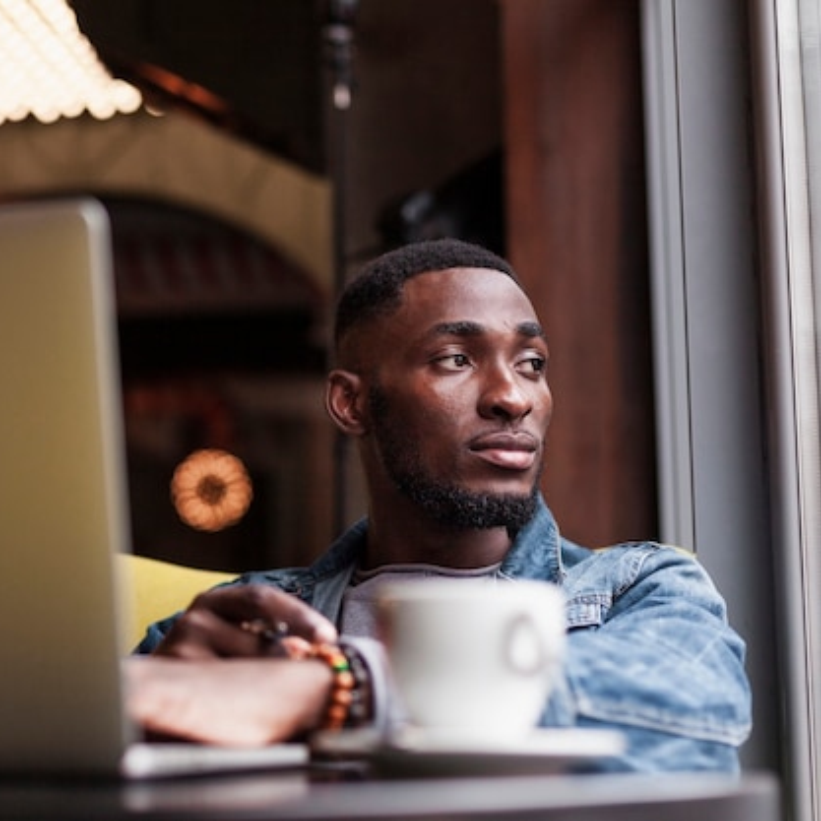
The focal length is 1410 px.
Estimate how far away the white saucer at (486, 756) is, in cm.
83.3
